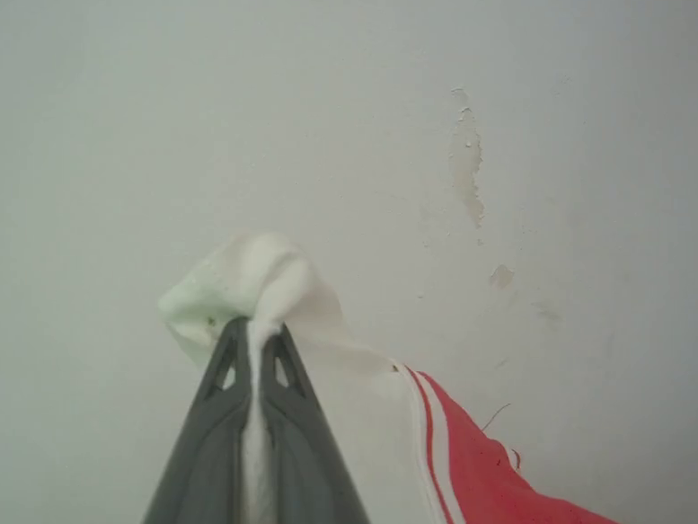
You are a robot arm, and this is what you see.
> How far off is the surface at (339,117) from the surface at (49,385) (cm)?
26.1
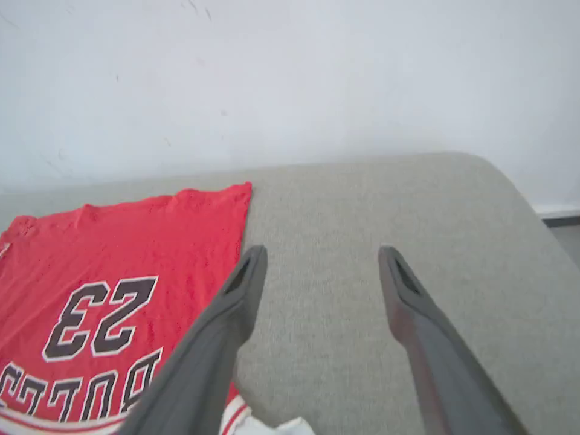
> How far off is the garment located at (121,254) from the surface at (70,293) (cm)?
6.1
